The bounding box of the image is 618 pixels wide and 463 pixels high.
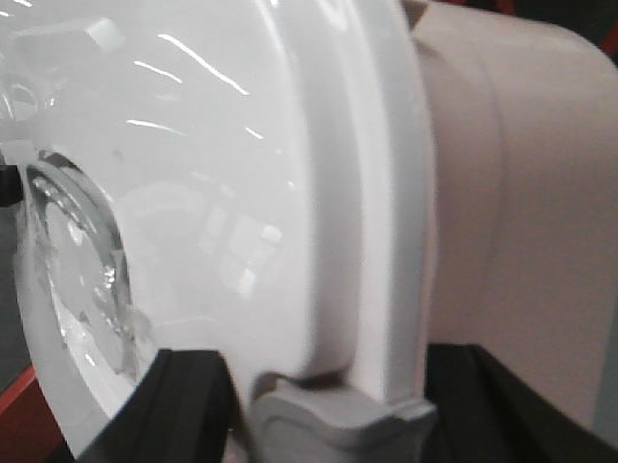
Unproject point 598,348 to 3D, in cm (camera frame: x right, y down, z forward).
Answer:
(6.9, 2.8, 13.7)

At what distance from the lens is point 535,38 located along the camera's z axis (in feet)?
0.386

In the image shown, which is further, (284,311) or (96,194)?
(96,194)

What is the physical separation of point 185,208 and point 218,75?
1.21 inches

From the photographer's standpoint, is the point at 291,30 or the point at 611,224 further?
the point at 611,224

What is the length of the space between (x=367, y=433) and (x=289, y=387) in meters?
0.017

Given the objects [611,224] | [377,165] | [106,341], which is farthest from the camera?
[106,341]

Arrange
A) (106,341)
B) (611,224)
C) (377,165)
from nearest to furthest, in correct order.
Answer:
(377,165) < (611,224) < (106,341)

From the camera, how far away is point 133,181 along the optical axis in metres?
0.133

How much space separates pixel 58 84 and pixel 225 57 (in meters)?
0.081

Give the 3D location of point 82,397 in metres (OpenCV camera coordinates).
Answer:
(-0.095, 0.070, 0.242)

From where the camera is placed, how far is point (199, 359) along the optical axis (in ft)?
0.338

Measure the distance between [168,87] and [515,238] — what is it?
0.238 ft

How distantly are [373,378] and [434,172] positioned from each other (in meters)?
0.033

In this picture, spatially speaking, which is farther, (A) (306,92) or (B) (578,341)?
(B) (578,341)

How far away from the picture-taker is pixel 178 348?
132 millimetres

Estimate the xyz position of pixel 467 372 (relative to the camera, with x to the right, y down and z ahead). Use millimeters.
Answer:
(27, 24, 97)

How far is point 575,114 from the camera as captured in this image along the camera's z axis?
111mm

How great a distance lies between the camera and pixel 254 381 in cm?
10.3

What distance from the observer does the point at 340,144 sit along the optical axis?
8.6 cm

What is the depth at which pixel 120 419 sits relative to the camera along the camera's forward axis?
0.087m

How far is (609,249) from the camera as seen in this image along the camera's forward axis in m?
0.125

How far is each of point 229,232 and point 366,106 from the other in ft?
0.119
